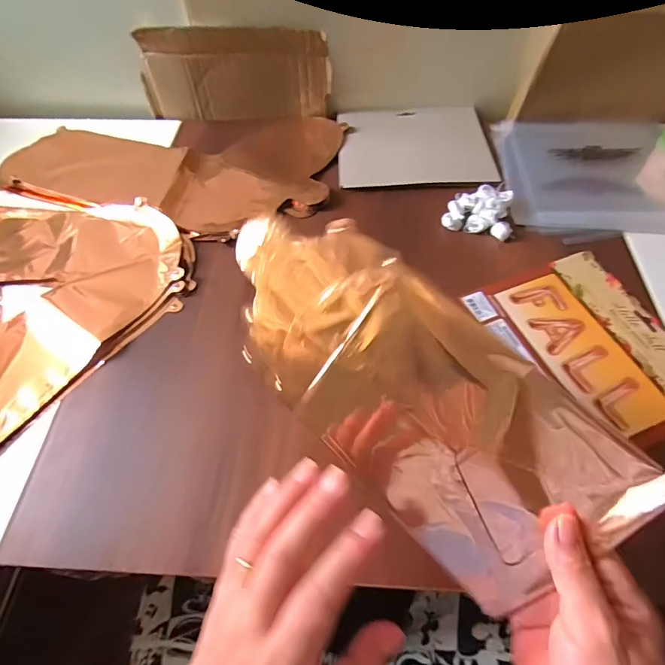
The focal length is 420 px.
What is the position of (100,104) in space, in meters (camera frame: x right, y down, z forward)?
(-0.623, -0.613, 1.138)

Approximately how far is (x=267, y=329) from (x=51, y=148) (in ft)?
1.734

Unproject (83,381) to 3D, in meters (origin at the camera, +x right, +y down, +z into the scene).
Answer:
(-0.232, 0.046, 0.396)

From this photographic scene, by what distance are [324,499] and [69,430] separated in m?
0.274

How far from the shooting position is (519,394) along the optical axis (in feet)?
0.814

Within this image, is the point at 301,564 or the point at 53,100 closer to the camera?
the point at 301,564

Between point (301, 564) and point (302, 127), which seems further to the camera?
point (302, 127)

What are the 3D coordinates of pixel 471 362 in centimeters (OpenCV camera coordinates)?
(8.6, 1.9, 26.1)

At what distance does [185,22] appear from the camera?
1.773 feet

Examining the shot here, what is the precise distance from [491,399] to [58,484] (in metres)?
0.342

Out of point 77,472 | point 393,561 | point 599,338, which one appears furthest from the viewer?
point 599,338

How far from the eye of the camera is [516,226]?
489 millimetres

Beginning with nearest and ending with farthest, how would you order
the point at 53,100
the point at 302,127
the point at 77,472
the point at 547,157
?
the point at 77,472 < the point at 547,157 < the point at 302,127 < the point at 53,100

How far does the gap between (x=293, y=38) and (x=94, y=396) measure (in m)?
0.482

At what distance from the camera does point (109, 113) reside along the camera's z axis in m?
1.164

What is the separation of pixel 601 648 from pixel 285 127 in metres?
0.634

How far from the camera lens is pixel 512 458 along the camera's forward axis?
0.248 meters

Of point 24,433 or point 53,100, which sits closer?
point 24,433

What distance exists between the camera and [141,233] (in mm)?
486

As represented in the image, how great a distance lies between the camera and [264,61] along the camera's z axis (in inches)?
22.34

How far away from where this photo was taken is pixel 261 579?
0.206 meters

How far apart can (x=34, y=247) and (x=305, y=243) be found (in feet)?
1.285

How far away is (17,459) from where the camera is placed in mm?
353
